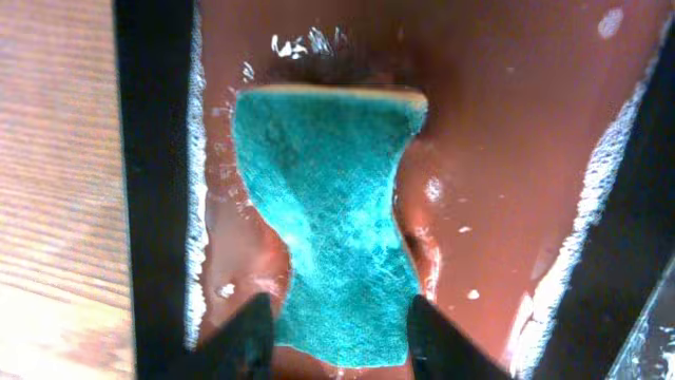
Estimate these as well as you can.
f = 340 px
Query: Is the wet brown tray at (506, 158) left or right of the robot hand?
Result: My answer: right.
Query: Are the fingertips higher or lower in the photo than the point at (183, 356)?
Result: In the photo, the fingertips appear higher than the point at (183, 356).
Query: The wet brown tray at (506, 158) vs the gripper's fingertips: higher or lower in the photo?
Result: In the photo, the wet brown tray at (506, 158) appears higher than the gripper's fingertips.
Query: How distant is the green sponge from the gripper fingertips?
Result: It measures 0.032 meters.
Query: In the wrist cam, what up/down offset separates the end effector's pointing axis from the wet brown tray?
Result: Nudge it 0.023 meters up.
